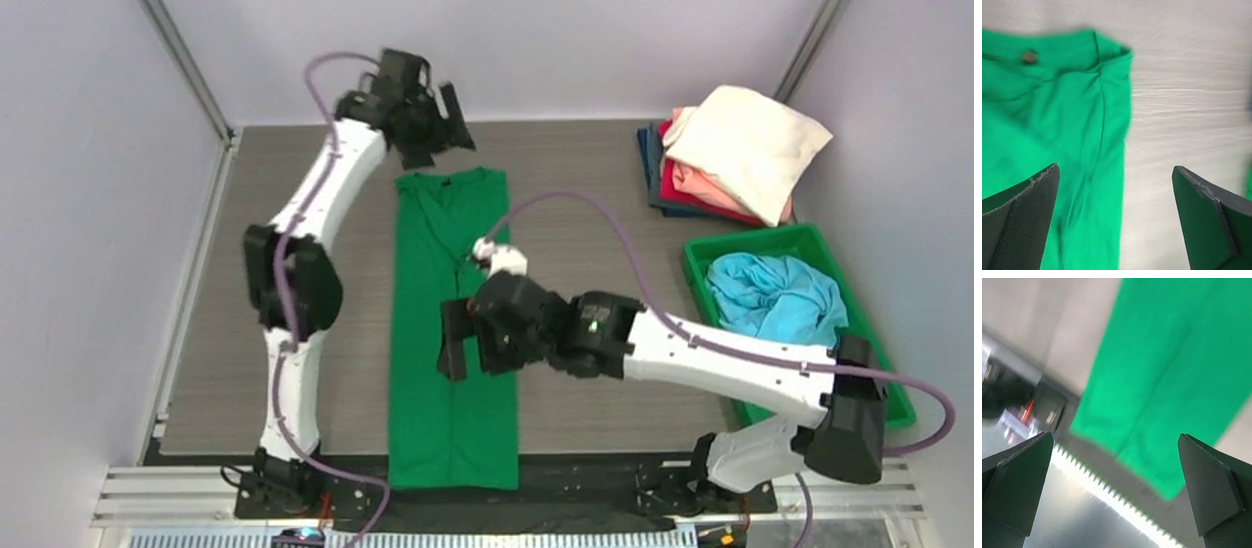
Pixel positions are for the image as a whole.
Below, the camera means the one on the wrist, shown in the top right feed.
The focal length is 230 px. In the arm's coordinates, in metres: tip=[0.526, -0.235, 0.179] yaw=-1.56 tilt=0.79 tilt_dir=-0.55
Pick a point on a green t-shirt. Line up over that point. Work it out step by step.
Green t-shirt: pixel (1024, 115)
Spot straight below the gripper: (1061, 130)
Offset right in the picture ~ -0.041 m
Offset up in the picture ~ 0.020 m
Picture right, in the arm's axes = (cos(yaw), sin(yaw)) = (cos(-1.56), sin(-1.56)) = (0.011, -1.000)
Picture up, in the arm's axes = (-sin(yaw), cos(yaw)) = (1.000, 0.011)
Move = offset right * picture right + offset up * picture up = -0.041 * (0.011, -1.000) + 0.020 * (1.000, 0.011) = (0.020, 0.041) m
New position = tip + move = (0.526, -0.235) + (0.020, 0.041) = (0.546, -0.194) m
Length of the move = sqrt(0.020**2 + 0.041**2) = 0.046 m
Lined up already (within 0.02 m)? 0.046 >= 0.02, so no
